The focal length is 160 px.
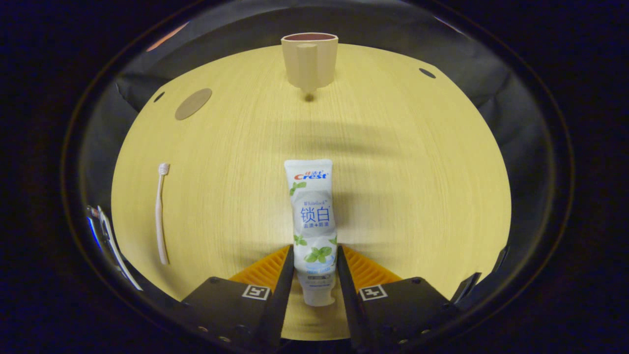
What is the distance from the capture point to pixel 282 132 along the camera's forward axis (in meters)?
0.171

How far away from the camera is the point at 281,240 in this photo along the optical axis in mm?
143

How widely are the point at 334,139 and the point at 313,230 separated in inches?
4.40

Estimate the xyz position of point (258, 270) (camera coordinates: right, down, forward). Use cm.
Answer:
(-4.1, 7.3, 9.1)

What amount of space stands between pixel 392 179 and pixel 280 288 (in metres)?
0.156

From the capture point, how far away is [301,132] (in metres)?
0.172

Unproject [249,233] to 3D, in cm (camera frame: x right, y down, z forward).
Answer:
(-6.7, 6.1, 14.3)

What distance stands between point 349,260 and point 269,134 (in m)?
0.167

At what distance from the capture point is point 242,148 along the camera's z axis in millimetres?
166

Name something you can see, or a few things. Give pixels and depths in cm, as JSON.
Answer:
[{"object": "toothpaste", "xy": [312, 221], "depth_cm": 12.0}, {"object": "pale wood tabletop", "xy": [403, 162], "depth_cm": 16.3}]

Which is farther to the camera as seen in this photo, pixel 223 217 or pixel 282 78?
pixel 282 78

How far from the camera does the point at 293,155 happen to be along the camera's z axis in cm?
16.4

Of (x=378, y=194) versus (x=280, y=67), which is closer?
(x=378, y=194)

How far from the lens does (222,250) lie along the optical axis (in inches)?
5.41

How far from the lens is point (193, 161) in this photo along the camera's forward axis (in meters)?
0.163

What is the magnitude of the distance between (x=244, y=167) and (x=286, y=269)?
12.3 cm

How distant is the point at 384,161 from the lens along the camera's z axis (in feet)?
0.536

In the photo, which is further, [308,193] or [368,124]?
[368,124]
